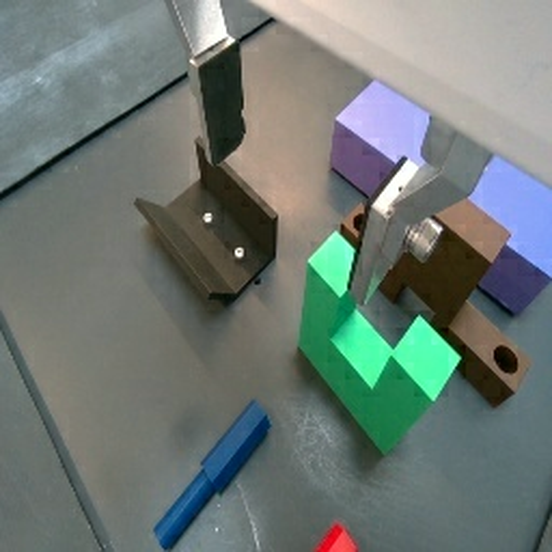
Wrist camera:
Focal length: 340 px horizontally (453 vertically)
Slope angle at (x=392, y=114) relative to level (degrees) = 0
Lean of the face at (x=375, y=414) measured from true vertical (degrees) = 0
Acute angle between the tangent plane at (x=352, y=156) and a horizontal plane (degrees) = 88
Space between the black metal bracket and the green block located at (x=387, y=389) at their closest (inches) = 2.7
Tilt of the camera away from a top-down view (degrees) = 34
